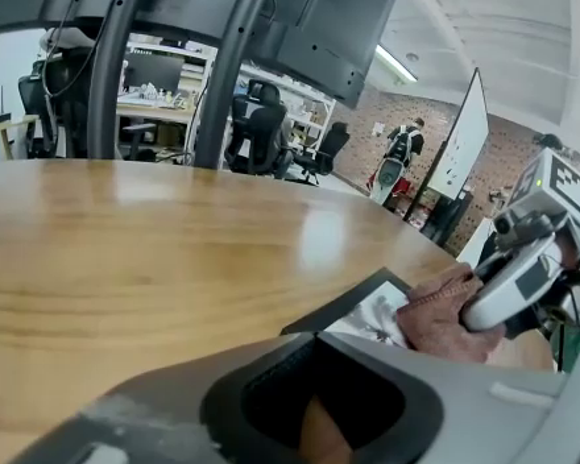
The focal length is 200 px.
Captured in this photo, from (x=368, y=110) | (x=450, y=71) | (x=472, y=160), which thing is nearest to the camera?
(x=472, y=160)

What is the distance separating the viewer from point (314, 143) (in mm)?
3334

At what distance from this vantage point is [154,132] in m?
2.314

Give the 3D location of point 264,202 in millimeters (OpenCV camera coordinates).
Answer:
(-40, -46, 305)

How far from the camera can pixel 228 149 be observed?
179.9cm

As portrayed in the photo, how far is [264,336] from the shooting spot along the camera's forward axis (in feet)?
0.395

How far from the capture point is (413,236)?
39.6 centimetres

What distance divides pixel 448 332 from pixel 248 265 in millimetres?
169

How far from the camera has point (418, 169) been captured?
3.124 metres

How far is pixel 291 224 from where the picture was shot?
0.877ft

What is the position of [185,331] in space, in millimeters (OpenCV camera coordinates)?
(-64, 60, 107)

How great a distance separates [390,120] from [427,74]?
1.176 m

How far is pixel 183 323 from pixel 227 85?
1.232 feet

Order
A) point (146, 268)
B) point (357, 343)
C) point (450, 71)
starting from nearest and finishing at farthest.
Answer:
point (357, 343), point (146, 268), point (450, 71)

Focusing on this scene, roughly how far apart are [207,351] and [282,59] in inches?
21.90

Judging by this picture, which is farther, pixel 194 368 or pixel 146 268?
pixel 146 268

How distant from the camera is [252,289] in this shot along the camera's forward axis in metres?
0.153

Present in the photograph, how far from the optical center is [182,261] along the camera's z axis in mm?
154

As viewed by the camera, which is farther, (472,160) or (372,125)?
(372,125)

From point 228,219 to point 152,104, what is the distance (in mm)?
2001

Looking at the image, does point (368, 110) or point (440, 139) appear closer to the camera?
point (440, 139)

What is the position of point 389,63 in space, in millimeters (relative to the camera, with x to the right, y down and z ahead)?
(1748, -3082, 2720)

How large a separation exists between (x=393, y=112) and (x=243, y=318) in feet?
15.216
